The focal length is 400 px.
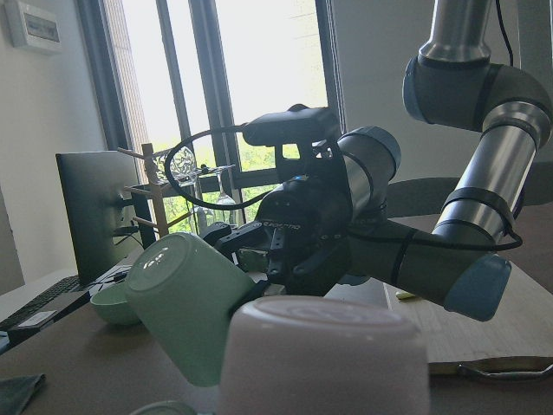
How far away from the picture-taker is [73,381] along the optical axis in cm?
58.6

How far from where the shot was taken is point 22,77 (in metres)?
2.322

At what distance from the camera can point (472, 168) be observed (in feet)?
1.571

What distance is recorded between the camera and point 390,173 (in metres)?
0.424

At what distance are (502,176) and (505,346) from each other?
0.207 metres

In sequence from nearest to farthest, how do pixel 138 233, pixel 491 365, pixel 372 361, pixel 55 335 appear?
pixel 372 361, pixel 491 365, pixel 55 335, pixel 138 233

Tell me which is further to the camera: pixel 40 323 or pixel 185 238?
pixel 40 323

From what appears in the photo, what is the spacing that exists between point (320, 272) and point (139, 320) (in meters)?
0.594

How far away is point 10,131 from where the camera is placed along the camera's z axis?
2.207 metres

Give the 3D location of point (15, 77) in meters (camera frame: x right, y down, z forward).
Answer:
(-1.477, -0.736, 2.273)

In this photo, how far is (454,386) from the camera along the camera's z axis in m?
0.449

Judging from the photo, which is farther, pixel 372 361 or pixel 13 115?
pixel 13 115

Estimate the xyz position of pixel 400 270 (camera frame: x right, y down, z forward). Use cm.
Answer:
(12.3, 6.3, 40.3)

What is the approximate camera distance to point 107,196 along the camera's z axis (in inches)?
44.42

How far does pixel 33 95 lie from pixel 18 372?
2244 mm

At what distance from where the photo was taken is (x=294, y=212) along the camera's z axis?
1.049ft

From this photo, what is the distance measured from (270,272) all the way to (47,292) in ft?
4.302

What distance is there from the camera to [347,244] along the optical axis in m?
0.329

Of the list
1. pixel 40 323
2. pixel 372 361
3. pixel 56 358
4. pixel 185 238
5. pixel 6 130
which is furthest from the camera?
pixel 6 130

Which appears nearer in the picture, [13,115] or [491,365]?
[491,365]

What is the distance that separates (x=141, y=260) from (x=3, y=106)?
2408 mm

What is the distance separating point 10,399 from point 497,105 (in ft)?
2.536

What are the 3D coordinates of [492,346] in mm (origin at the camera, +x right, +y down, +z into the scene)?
(262, 169, 486)
